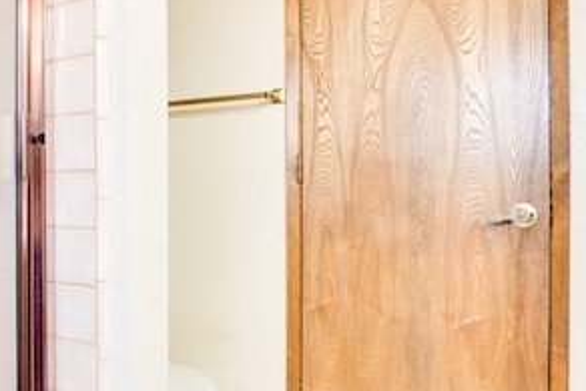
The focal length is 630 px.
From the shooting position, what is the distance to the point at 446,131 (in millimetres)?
1827

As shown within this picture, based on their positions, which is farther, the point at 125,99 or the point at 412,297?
the point at 412,297

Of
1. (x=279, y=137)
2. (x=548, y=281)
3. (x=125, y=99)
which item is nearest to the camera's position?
(x=125, y=99)

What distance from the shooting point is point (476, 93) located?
5.90 feet

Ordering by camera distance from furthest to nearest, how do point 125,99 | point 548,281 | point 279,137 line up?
point 279,137 > point 548,281 > point 125,99

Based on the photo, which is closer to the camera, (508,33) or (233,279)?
(508,33)

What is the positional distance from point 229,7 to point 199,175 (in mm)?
584

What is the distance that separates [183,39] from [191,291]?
0.91 metres

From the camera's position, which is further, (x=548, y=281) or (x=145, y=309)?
(x=548, y=281)

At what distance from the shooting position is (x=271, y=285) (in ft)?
6.79

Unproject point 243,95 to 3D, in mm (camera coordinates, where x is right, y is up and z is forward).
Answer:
(-170, 332, 2072)

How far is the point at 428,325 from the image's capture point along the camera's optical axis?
1859 mm

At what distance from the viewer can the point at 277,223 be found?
6.75 ft

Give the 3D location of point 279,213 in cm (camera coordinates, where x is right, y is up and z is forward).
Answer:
(-5, -6, 205)

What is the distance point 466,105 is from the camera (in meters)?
1.81

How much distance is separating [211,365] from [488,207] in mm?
1049

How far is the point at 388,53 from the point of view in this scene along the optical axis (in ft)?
6.17

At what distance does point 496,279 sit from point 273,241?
0.66 meters

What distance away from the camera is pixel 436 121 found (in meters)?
1.84

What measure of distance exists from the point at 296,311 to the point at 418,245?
440mm

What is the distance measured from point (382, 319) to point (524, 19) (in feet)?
2.97

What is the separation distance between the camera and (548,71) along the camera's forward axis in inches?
68.1

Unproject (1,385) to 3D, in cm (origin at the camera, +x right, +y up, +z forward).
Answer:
(-49, -32, 99)
